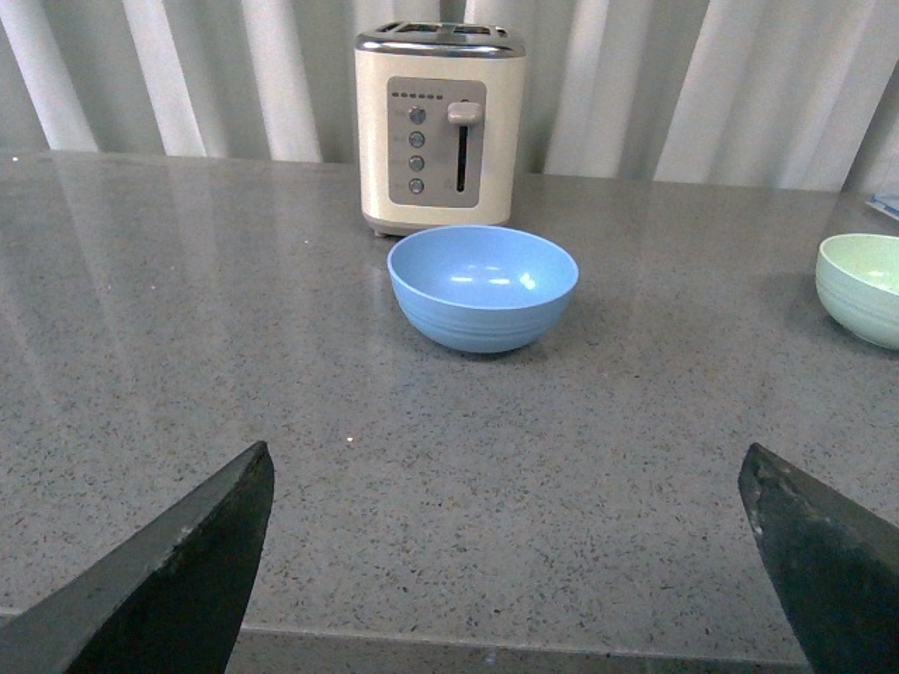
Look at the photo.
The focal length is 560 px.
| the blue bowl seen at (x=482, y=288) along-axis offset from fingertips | 0.334 m |
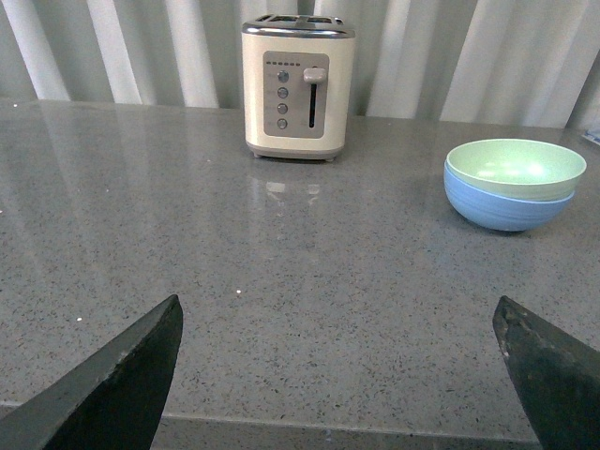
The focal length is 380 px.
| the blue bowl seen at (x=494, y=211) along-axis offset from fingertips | 0.259 m |
